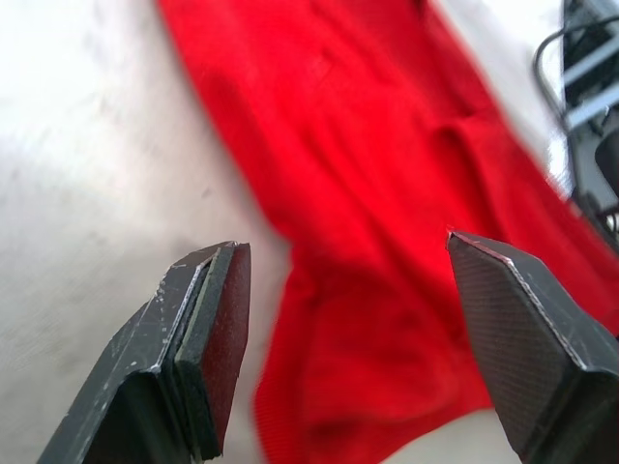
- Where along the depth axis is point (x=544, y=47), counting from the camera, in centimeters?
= 35.6
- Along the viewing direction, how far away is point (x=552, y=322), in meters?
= 0.061
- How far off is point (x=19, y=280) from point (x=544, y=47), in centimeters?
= 43.5
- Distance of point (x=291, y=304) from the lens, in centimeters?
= 11.3
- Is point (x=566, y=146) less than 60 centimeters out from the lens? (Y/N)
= Y.
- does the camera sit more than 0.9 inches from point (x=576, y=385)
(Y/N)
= Y.
